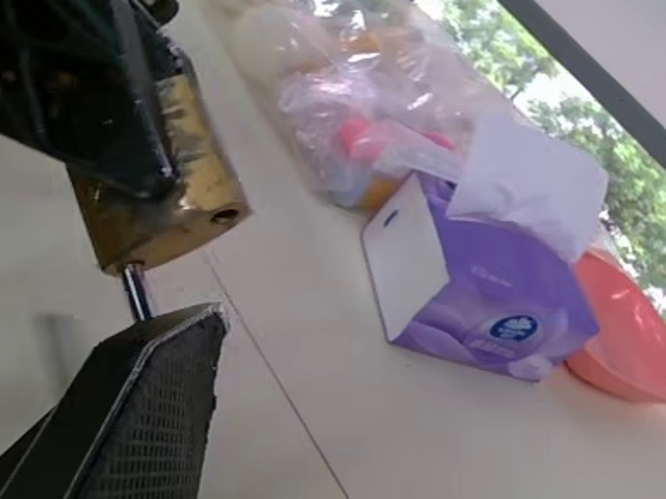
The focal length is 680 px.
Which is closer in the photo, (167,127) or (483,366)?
(167,127)

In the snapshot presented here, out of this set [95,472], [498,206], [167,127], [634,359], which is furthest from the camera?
[634,359]

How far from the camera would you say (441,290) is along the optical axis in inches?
14.04

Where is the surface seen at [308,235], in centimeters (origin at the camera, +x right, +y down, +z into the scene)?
(-1.5, -0.8, 43.0)

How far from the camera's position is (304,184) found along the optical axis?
451 millimetres

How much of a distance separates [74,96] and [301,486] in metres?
0.236

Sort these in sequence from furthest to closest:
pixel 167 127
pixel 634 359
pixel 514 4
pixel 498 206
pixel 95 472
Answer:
pixel 514 4 → pixel 634 359 → pixel 498 206 → pixel 167 127 → pixel 95 472

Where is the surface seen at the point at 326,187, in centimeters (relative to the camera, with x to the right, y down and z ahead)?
(-0.4, -3.9, 43.4)

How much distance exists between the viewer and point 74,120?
9.5 cm

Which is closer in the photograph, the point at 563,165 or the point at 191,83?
the point at 191,83

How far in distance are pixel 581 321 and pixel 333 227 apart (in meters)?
0.164

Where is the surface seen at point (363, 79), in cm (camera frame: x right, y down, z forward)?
(2.1, -11.6, 47.1)

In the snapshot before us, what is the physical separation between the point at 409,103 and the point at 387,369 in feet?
0.634

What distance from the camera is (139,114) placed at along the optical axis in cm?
9.6

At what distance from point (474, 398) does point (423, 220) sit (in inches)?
4.70

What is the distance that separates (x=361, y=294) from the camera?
1.368ft

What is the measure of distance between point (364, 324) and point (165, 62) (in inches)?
12.21

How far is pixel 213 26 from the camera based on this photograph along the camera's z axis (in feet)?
1.756

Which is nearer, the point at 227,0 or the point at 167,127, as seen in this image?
the point at 167,127

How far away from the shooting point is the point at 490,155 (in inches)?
14.84

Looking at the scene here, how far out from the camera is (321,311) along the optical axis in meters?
0.391

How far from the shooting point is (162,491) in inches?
2.86

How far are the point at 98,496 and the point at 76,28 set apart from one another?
0.196ft
